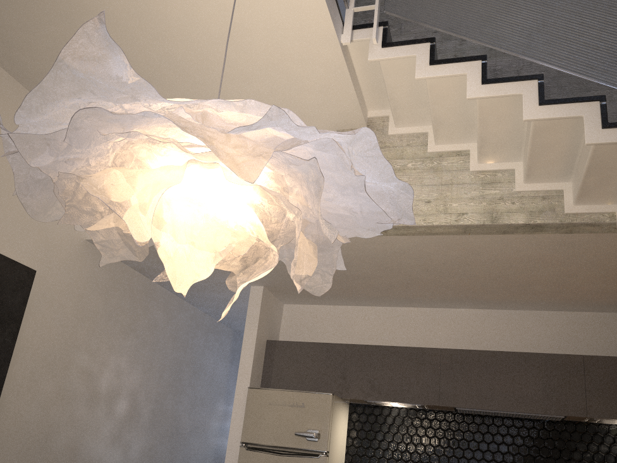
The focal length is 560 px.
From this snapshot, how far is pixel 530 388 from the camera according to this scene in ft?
15.8

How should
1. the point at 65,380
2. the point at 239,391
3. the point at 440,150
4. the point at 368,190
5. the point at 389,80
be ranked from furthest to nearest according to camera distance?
the point at 239,391 → the point at 65,380 → the point at 440,150 → the point at 389,80 → the point at 368,190

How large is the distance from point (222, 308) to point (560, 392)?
3776 mm

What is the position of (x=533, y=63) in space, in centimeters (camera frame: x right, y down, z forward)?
(164, -122, 415)

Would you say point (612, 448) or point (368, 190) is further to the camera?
point (612, 448)

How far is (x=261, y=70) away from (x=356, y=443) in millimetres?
3583

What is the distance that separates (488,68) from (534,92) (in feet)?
4.03

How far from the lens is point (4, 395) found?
403 centimetres

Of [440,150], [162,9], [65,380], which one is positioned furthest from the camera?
[65,380]

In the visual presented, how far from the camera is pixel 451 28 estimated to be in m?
3.37

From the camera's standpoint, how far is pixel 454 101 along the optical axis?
3.60 meters

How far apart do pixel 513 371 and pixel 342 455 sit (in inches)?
69.7

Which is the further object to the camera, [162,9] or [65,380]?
[65,380]

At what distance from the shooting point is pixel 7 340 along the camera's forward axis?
4040mm

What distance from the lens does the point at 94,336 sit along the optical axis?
4.99m

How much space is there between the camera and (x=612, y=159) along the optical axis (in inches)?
122

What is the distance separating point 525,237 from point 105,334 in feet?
12.2

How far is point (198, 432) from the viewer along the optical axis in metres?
6.75

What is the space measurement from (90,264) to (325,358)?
2369 mm

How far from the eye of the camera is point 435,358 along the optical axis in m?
5.15

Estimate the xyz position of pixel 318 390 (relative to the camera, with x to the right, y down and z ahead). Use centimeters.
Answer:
(10, 153, 533)

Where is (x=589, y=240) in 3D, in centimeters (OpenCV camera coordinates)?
(191, 6, 383)

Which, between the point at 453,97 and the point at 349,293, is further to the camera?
the point at 349,293
